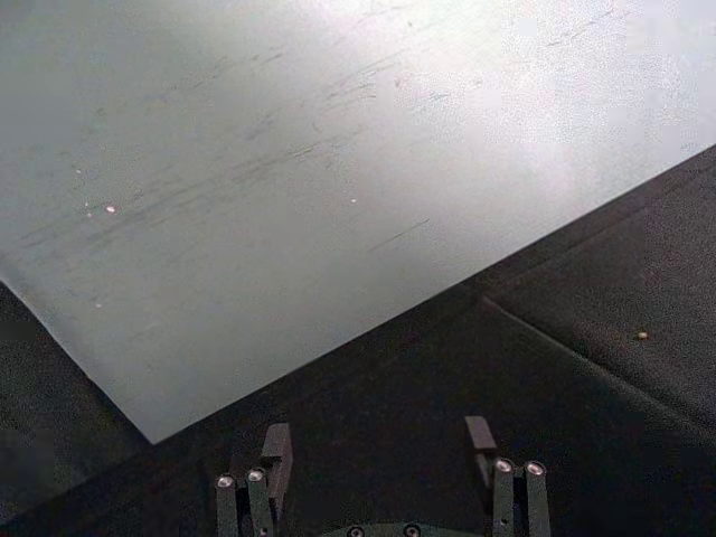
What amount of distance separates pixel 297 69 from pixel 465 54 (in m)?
0.27

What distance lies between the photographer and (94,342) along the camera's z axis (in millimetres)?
655

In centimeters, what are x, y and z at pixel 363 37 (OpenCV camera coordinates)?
(0.5, -32.8, 64.1)

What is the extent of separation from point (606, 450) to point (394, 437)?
5.31 inches

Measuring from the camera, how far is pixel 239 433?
0.38 meters

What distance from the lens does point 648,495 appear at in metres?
0.23

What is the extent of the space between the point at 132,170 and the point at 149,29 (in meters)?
0.18

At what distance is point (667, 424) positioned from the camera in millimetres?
253

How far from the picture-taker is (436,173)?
29.34 inches

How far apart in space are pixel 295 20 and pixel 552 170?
0.52 m

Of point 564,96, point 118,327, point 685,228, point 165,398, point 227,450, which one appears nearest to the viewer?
point 227,450

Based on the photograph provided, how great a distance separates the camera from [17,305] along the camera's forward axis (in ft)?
1.86

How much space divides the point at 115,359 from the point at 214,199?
0.29 m

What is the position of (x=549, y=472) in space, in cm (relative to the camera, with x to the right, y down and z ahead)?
(11.0, 12.2, 25.3)

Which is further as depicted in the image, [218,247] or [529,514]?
[218,247]

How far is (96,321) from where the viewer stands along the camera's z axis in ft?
2.12

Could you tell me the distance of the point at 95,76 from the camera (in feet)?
1.83

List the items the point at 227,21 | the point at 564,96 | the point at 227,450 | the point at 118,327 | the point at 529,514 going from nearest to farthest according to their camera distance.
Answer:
the point at 529,514 → the point at 227,450 → the point at 227,21 → the point at 118,327 → the point at 564,96

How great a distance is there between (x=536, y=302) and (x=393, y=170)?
15.52 inches

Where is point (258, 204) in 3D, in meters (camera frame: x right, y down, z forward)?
(-0.152, -0.087, 0.666)

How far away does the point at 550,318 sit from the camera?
360 mm

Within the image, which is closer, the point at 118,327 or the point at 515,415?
the point at 515,415
